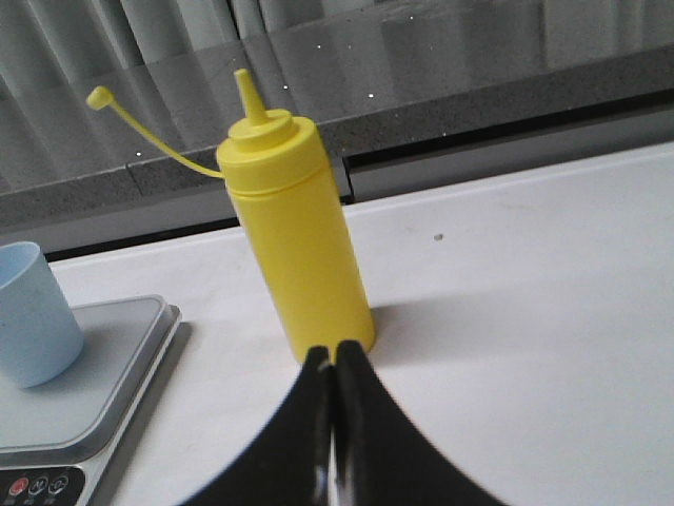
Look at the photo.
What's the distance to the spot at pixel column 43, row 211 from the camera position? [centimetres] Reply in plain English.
Estimated at 59.4 cm.
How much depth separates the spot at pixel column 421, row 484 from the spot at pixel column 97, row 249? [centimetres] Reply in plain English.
The spot at pixel column 97, row 249 is farther by 57.3 cm.
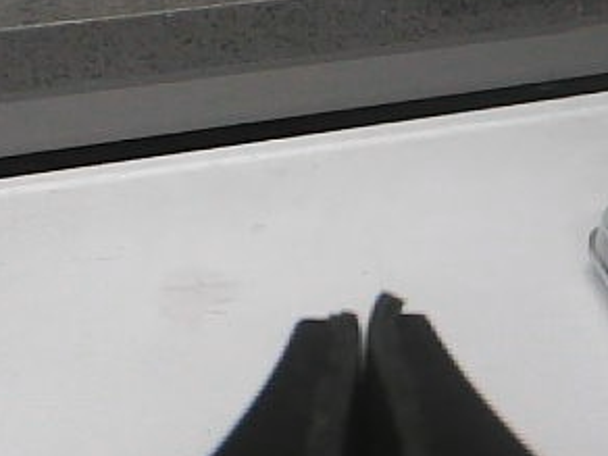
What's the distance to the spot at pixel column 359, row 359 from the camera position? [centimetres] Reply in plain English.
Estimated at 11.7 cm.
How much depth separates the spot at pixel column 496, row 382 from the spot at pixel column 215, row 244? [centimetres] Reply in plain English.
The spot at pixel column 215, row 244 is farther by 8.9 cm.
